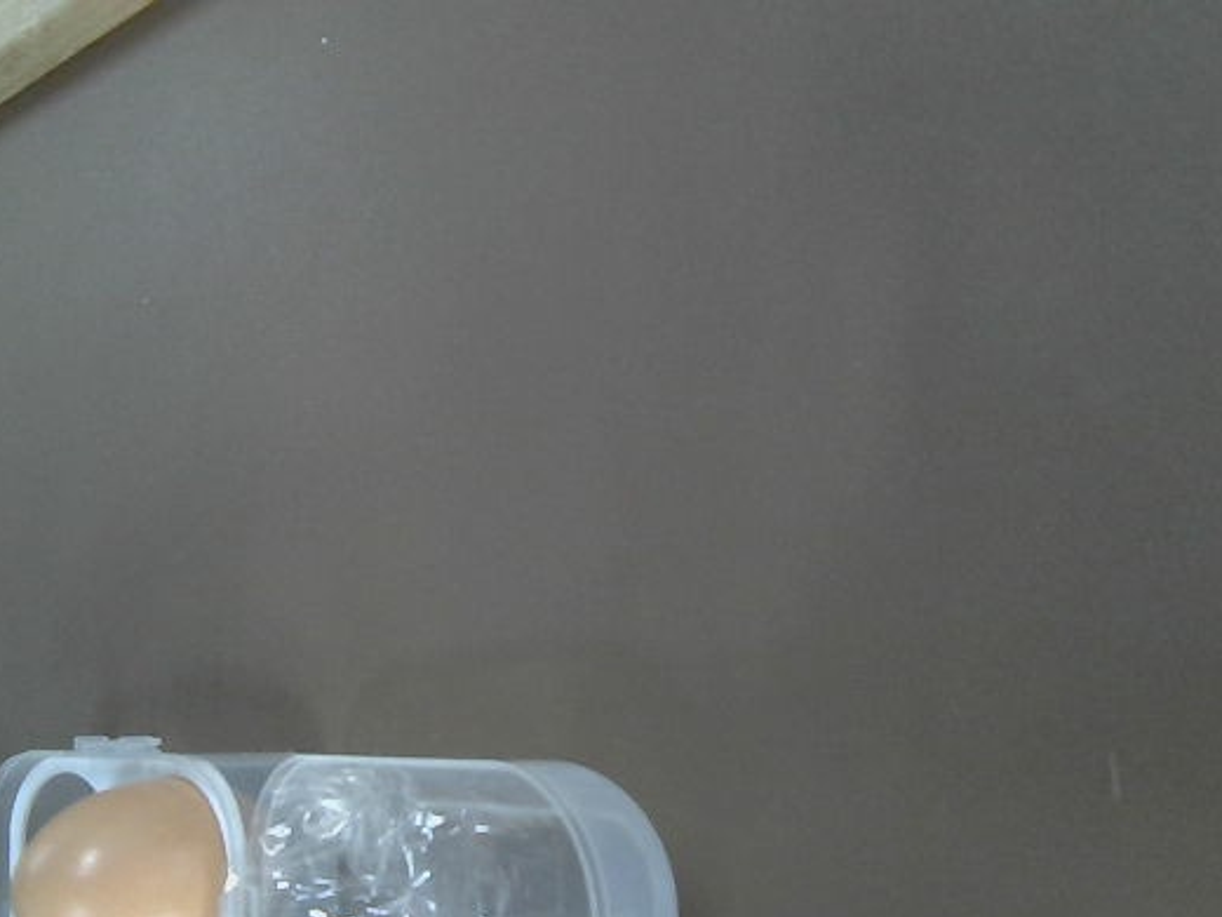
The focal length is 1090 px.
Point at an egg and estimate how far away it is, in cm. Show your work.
Location: (121, 880)
Endpoints: (14, 908), (225, 864)
Span in pixels = sqrt((225 - 14)^2 + (908 - 864)^2) = 216 px
Real span ≈ 4.6 cm
Distance = focal length * real span / span in pixels = 1090 * 4.6 / 216 = 23.2 cm
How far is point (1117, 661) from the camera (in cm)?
17.1
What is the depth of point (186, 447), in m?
0.312
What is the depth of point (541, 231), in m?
0.243
